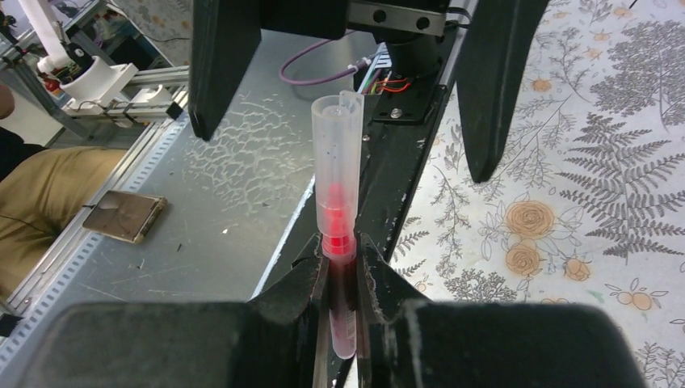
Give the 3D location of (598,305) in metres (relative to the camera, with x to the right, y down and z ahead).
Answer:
(0.192, 0.081, 0.262)

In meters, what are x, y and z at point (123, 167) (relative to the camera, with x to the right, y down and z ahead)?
(-0.422, -0.057, 0.657)

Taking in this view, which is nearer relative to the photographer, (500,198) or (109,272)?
(500,198)

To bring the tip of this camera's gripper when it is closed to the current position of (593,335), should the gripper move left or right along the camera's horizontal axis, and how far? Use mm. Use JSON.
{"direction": "right", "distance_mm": 24}

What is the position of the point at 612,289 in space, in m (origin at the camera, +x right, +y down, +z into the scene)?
(0.204, 0.070, 0.264)

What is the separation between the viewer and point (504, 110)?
101 mm

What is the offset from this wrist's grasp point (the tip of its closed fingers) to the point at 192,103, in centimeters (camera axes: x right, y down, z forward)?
(-4.5, -4.6, -4.6)

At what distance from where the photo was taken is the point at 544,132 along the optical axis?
0.36m

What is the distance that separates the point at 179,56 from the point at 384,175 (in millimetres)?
2091

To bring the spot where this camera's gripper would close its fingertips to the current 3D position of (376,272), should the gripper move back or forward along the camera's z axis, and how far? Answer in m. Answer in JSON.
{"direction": "back", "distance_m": 0.049}

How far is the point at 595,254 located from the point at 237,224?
0.38m

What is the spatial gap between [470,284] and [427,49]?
0.29 m

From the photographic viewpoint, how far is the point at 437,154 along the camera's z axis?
39.6cm

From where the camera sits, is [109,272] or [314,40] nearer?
[109,272]

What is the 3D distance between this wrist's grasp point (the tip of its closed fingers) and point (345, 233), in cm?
4.9

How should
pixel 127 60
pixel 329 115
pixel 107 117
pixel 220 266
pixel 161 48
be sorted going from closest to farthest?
pixel 329 115 < pixel 220 266 < pixel 107 117 < pixel 161 48 < pixel 127 60

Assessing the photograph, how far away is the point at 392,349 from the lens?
46 mm

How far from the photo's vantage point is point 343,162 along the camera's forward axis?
0.270 feet

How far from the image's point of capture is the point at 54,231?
0.82 m

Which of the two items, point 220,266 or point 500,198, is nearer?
point 500,198

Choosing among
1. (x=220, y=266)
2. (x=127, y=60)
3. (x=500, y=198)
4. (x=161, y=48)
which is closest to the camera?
(x=500, y=198)

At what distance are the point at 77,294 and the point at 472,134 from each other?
597 millimetres

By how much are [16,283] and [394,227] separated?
2.433 feet

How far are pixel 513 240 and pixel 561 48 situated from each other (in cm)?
26.1

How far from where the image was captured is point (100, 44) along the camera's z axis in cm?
246.3

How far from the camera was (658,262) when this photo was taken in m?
0.26

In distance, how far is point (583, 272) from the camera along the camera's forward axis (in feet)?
0.91
